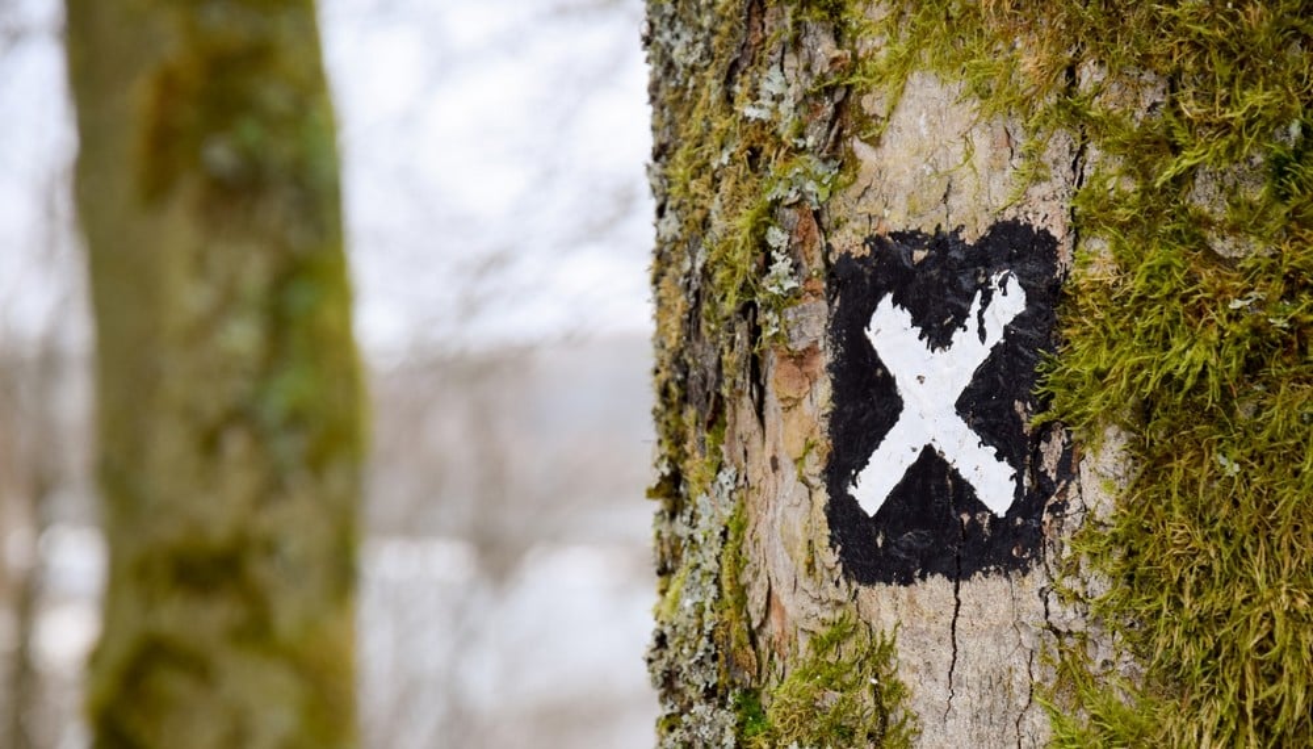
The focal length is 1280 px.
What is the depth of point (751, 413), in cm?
59.9
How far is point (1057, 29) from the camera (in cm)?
51.9
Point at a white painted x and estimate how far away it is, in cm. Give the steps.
Position in the image: (938, 397)
Endpoints: (875, 513), (993, 276)
Size in the image = sqrt((993 - 875)^2 + (513 - 276)^2) = 265 px
Physical size: about 11.1 cm
Depth = focal length * physical size / size in the image = 1280 * 11.1 / 265 = 53.6 cm
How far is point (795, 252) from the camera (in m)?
0.580
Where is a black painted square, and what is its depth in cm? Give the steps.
Position in the image: (976, 405)
Endpoints: (923, 576), (955, 234)
Size in the image = sqrt((955 - 923)^2 + (576 - 234)^2) = 343 px
Physical size: about 14.4 cm
Depth = focal length * physical size / size in the image = 1280 * 14.4 / 343 = 53.7 cm
